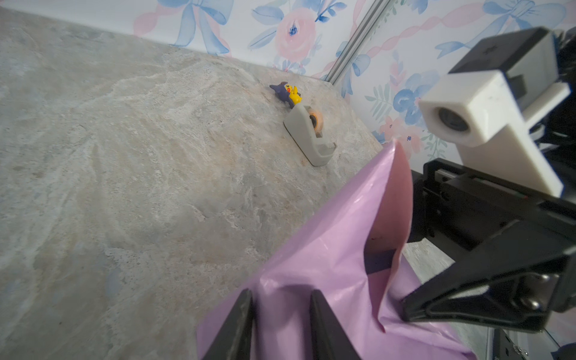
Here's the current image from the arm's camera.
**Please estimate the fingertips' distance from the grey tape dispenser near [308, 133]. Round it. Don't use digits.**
Thirty-three centimetres.

